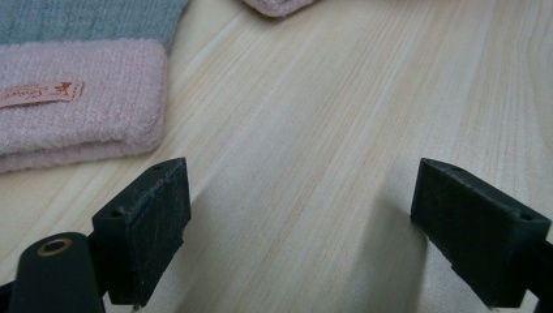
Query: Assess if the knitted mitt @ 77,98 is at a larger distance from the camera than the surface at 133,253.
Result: Yes
